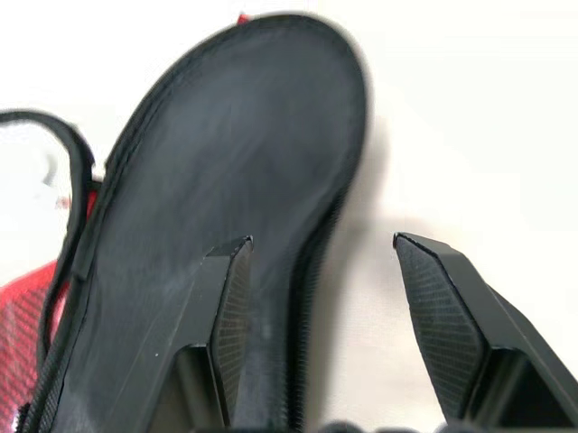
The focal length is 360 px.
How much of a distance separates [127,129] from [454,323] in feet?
0.667

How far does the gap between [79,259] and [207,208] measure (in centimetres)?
7.5

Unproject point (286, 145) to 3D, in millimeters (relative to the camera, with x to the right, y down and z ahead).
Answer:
(1, -30, 150)

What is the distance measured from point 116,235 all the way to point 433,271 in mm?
156

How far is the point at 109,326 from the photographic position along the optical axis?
0.159 meters

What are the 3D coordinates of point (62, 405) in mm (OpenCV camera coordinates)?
(-96, 82, 153)

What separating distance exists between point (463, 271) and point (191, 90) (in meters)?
0.171

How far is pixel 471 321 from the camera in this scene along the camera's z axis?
6.4 centimetres

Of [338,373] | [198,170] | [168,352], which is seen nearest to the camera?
[168,352]

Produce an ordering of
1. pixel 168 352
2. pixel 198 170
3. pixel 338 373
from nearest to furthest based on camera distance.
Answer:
pixel 168 352, pixel 338 373, pixel 198 170

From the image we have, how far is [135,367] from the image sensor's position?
61 mm

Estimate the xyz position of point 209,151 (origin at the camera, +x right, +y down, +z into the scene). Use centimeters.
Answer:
(-3.7, -3.2, 17.4)

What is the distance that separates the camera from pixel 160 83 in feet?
0.691

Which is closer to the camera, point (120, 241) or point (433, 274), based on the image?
point (433, 274)

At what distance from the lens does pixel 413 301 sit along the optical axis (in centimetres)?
9.4

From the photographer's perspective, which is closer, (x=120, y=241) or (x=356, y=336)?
(x=356, y=336)

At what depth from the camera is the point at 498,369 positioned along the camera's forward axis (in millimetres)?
61

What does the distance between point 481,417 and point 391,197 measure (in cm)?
9.5

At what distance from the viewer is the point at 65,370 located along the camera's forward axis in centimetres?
15.8

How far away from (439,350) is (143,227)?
0.146 meters

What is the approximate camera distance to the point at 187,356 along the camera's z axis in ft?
0.197

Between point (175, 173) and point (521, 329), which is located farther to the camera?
point (175, 173)

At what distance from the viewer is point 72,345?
0.528 feet
